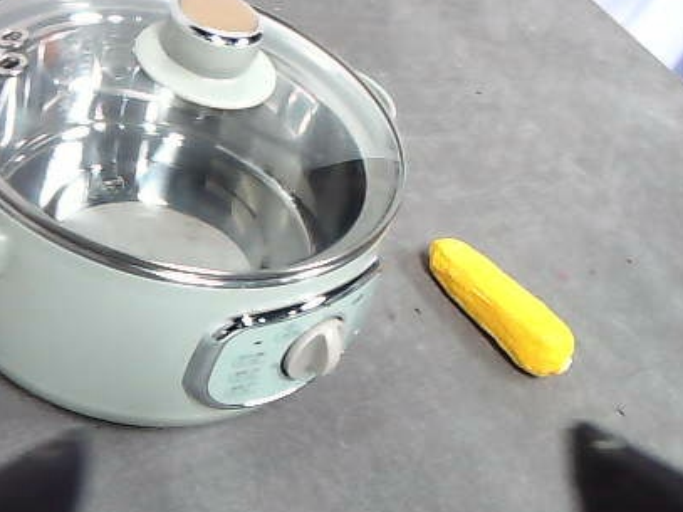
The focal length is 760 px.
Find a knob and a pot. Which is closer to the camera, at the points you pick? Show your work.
Knob: pixel (314, 353), depth ≈ 38.3 cm
Pot: pixel (166, 178), depth ≈ 51.4 cm
Depths: 38.3 < 51.4
Answer: knob
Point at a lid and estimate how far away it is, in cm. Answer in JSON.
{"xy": [155, 123], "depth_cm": 48.1}
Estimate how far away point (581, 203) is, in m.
0.722
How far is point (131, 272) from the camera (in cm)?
31.6
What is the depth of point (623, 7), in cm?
134.9
